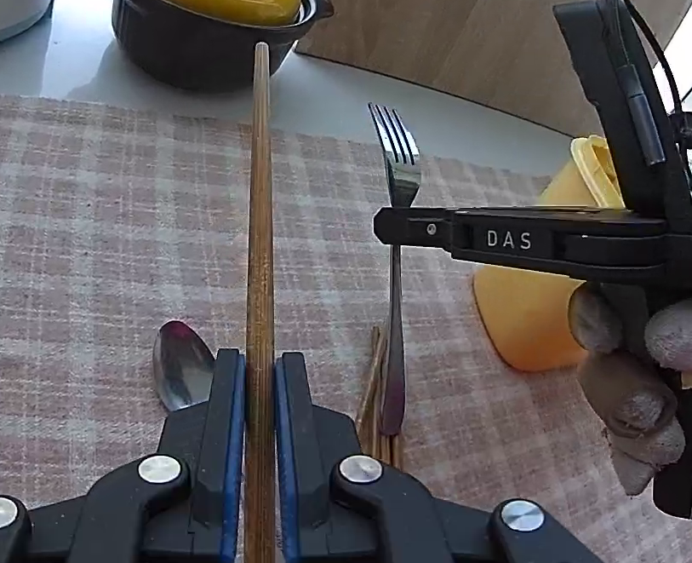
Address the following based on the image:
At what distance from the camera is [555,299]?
321mm

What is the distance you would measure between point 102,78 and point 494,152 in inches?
16.07

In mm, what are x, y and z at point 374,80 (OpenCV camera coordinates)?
(35, -209, 524)

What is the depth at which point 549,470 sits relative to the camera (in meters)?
0.332

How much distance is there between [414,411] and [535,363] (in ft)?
0.356

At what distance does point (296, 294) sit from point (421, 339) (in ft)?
0.295

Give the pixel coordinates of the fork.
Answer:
(396, 173)

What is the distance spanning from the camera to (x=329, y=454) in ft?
0.296

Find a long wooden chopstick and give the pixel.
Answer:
(258, 224)

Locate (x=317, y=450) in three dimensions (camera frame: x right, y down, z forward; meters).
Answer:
(-0.004, 0.030, 0.089)

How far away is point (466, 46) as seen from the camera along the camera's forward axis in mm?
540

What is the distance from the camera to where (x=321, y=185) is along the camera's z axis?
378 mm

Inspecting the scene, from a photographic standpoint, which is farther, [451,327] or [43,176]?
[451,327]

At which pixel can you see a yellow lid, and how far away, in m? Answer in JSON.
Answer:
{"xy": [211, 11], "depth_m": 0.316}

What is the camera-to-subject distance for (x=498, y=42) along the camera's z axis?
55.0 centimetres

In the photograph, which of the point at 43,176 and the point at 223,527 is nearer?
the point at 223,527

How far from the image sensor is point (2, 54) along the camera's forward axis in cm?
30.3

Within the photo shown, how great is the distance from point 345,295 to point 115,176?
0.161 m

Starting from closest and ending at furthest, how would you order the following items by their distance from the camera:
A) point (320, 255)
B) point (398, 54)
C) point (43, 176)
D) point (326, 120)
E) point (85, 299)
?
point (85, 299), point (43, 176), point (320, 255), point (326, 120), point (398, 54)

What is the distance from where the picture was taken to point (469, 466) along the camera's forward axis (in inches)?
11.95
